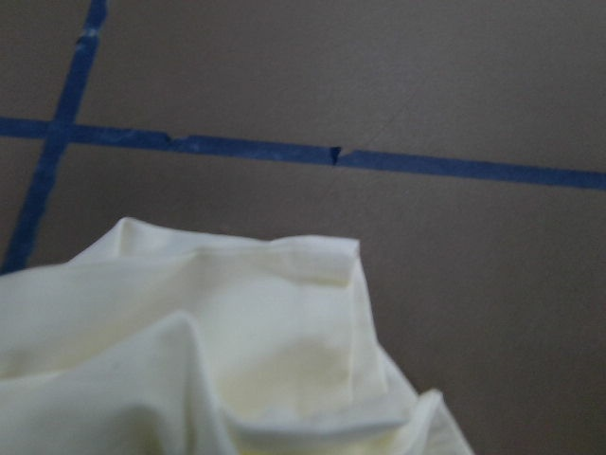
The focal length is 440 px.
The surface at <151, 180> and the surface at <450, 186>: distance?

5.5 in

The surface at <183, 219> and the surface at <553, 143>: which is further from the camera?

the surface at <553, 143>

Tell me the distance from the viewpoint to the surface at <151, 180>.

7.7 in

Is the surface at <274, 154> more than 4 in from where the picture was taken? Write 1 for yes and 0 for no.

1

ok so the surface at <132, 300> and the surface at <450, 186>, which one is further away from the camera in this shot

the surface at <450, 186>

